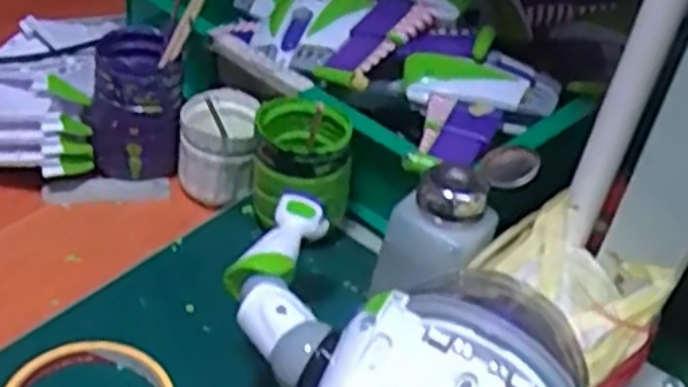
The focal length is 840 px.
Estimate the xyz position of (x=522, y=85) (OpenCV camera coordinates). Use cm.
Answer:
(12.5, -7.6, 59.6)

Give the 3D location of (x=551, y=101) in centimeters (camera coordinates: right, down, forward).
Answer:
(14.5, -6.5, 59.7)

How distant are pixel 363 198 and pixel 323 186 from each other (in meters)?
0.060

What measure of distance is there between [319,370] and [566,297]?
0.433 feet

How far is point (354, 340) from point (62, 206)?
0.904 ft

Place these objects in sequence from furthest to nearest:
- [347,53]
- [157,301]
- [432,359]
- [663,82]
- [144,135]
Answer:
[347,53] → [144,135] → [157,301] → [663,82] → [432,359]

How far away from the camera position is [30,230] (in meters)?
0.551

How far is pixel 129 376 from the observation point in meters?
0.461

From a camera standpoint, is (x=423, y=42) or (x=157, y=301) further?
(x=423, y=42)

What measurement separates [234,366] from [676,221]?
249mm

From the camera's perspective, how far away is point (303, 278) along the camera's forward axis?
54.8cm

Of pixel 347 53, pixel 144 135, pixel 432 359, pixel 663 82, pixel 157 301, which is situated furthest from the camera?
pixel 347 53

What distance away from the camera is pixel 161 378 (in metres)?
0.454

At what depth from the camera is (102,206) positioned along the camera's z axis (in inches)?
22.63

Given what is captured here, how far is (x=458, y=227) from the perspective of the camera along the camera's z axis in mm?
484

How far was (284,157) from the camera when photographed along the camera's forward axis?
512 millimetres

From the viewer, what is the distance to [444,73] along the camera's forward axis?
1.992 feet

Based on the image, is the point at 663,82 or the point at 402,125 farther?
the point at 402,125

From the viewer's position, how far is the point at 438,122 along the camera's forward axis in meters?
0.558

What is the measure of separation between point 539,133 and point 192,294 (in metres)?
0.255

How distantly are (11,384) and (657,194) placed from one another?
13.70 inches

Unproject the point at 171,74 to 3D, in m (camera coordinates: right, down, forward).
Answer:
(-0.115, -0.079, 0.554)

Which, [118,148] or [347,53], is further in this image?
[347,53]
